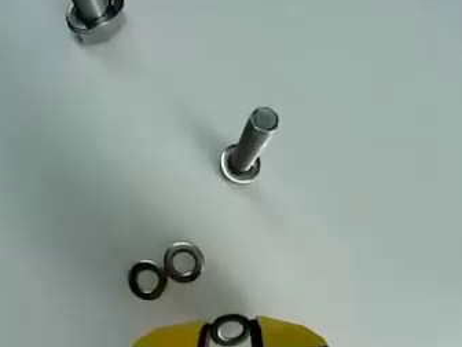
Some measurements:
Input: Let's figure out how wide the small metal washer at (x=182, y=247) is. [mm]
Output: 20 mm
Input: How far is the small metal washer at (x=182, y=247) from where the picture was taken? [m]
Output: 0.142 m
